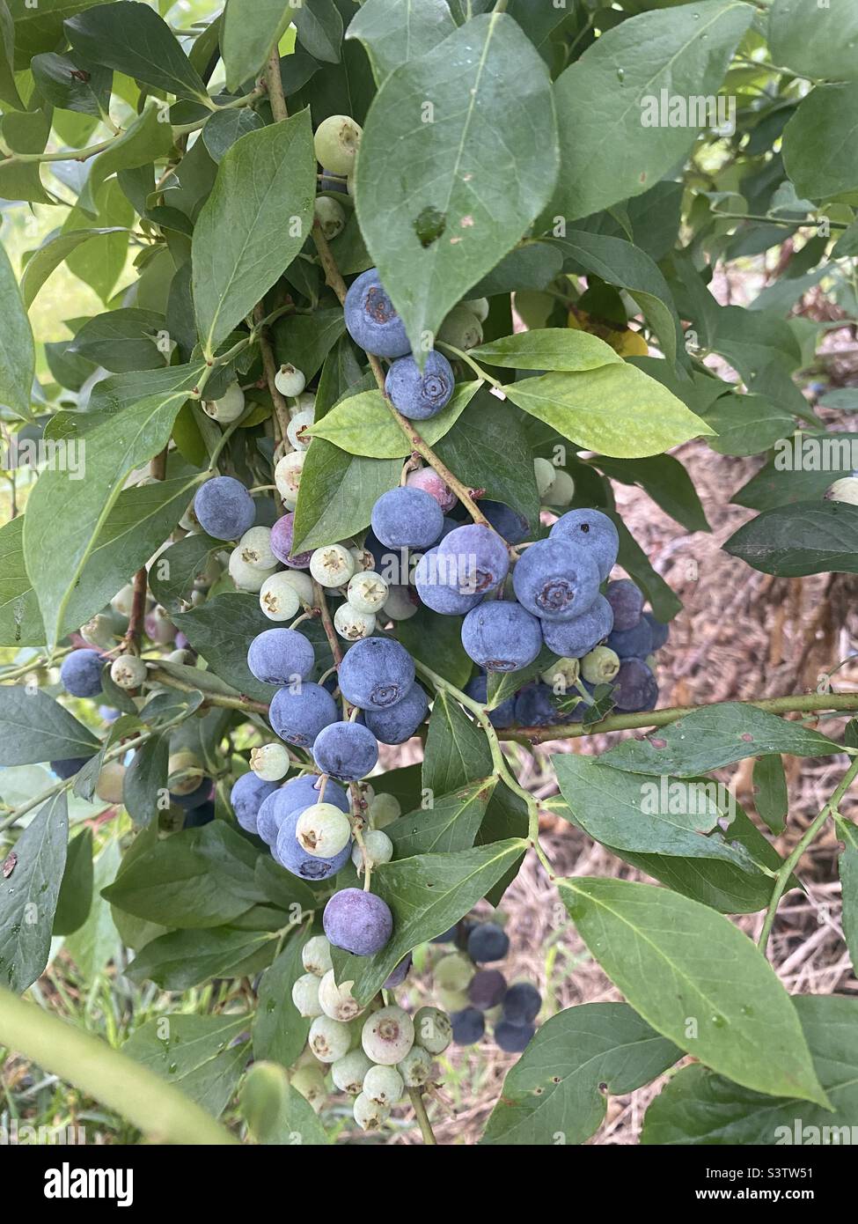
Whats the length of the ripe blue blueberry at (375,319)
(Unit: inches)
0.6 inches.
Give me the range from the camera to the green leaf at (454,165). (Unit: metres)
0.231 metres.
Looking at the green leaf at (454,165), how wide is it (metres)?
0.032 metres.
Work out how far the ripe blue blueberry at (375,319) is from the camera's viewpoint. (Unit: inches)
10.5 inches.
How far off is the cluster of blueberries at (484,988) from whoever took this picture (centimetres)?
46.3 centimetres.
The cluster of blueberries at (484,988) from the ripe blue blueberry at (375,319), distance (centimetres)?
27.0 centimetres.
